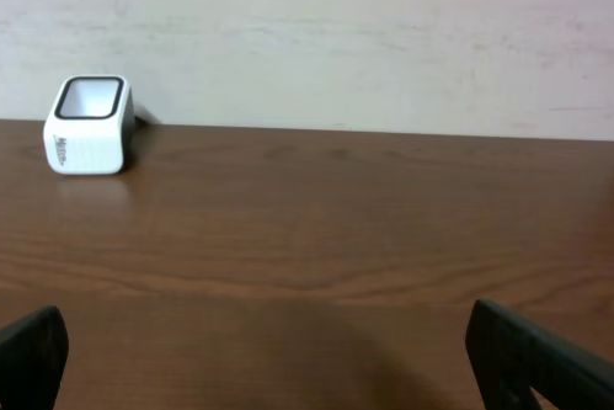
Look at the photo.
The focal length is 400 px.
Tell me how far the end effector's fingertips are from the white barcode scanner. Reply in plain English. Distance from the fingertips to the white barcode scanner: 42.1 cm.
